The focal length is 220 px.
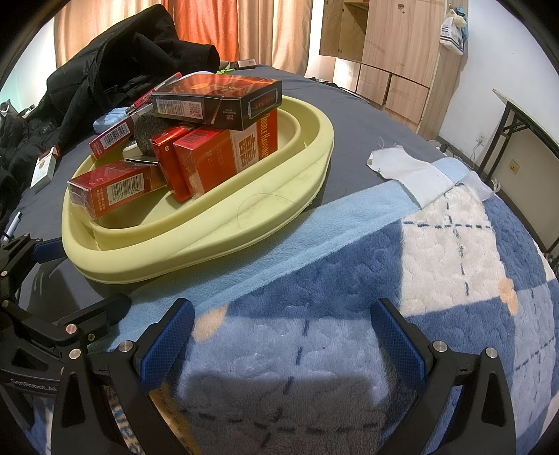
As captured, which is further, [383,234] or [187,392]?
[383,234]

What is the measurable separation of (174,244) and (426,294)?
0.151 metres

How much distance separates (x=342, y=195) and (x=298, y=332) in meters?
0.110

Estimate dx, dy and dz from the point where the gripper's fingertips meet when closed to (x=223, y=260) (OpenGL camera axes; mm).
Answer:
(-37, 22, -3)

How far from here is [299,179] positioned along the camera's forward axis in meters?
0.132

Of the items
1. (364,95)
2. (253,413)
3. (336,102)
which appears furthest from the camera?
(364,95)

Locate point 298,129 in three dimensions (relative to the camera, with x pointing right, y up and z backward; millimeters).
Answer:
(16, 97, -178)

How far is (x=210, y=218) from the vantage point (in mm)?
109

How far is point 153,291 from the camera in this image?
121mm

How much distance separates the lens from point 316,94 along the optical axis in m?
0.320

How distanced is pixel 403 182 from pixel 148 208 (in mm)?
219

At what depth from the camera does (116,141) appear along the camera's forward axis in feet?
0.549

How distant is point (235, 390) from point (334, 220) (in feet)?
0.404

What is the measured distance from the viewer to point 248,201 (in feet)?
0.385

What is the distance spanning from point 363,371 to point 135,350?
0.106 metres

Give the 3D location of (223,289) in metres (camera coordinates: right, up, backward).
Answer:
(-0.034, -0.030, -0.122)

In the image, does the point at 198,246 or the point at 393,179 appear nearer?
the point at 198,246

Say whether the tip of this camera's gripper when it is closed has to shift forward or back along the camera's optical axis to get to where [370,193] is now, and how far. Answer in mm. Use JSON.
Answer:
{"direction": "forward", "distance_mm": 35}

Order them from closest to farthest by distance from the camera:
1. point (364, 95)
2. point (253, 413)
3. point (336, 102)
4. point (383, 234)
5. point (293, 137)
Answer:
point (253, 413) → point (383, 234) → point (293, 137) → point (336, 102) → point (364, 95)

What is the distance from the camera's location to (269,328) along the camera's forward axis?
0.357ft

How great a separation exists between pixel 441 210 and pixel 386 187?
56 mm

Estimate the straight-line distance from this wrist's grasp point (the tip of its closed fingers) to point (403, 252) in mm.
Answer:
87

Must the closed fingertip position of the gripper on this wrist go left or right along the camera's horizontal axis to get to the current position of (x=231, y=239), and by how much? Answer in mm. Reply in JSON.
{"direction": "left", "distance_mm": 26}

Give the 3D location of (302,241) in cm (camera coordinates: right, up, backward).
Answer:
(1.4, -0.3, -13.9)

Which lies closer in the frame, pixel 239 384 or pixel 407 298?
pixel 239 384

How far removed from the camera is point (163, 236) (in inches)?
4.05

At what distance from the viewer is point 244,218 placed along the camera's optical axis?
4.46 inches
